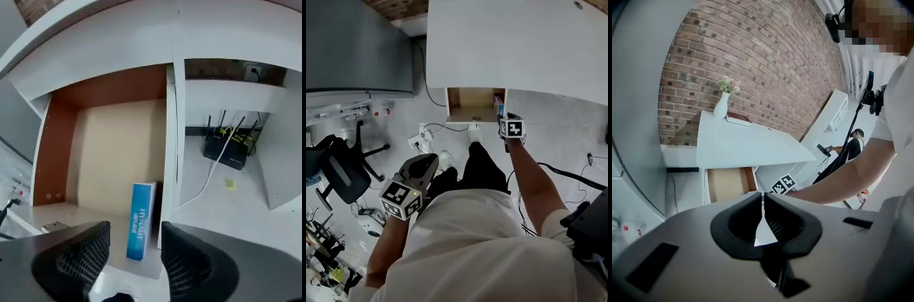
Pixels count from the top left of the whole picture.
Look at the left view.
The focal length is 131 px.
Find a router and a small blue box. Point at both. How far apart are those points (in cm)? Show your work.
Router: pixel (231, 152), depth ≈ 74.3 cm
Small blue box: pixel (139, 221), depth ≈ 14.5 cm
Gap across the image ≈ 63.8 cm
Depth gap = 74.3 - 14.5 = 59.8 cm
Total distance = √(gap across the image² + depth gap²) = √(63.8² + 59.8²) = 87.4 cm
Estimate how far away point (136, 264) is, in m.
0.14
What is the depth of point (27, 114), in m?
0.55
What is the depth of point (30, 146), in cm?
58.8
